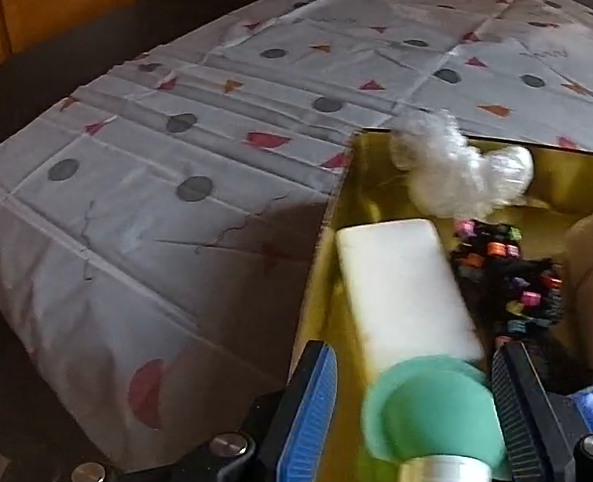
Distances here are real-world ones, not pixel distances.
the spot at (x=86, y=89)–the spot at (x=396, y=285) distance = 42.0cm
the spot at (x=188, y=246) to the spot at (x=212, y=12) straight line = 48.8cm
less depth (the spot at (x=86, y=89) vs the spot at (x=396, y=285)) = the spot at (x=396, y=285)
the spot at (x=43, y=100) z-depth = 48.9cm
